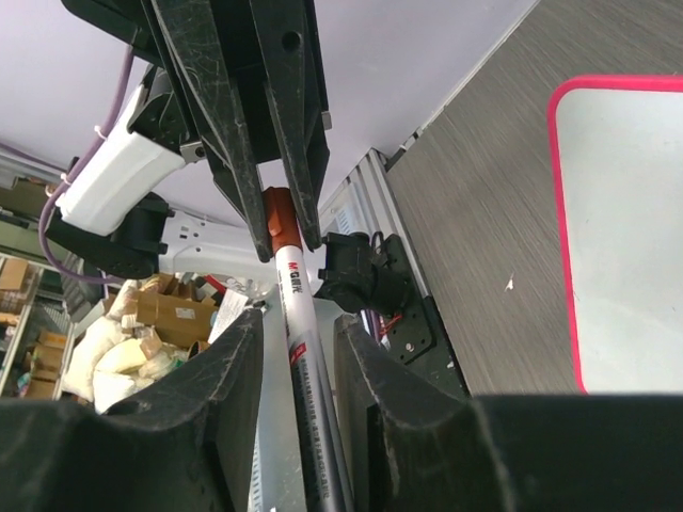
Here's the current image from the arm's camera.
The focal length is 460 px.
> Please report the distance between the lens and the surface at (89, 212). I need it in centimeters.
42.4 centimeters
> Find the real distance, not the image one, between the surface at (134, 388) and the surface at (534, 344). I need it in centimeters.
299.6 centimeters
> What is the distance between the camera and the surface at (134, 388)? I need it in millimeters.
2922 millimeters
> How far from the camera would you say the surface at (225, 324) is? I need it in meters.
1.080 meters
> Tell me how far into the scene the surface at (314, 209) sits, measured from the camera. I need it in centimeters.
17.8 centimeters
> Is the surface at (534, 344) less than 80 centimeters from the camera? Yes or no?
yes
